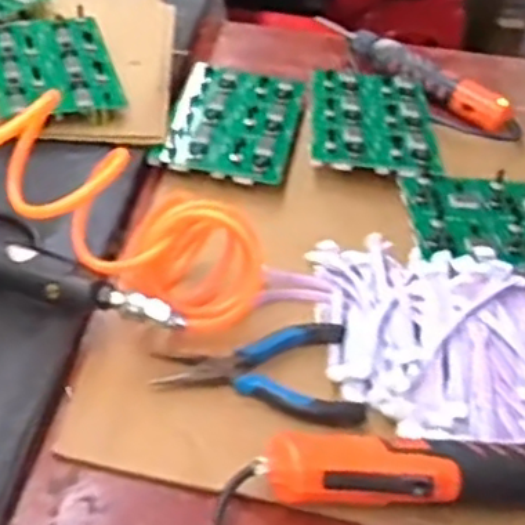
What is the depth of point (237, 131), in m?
0.851
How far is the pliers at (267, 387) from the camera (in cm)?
59.5
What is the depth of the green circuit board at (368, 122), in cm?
88.9
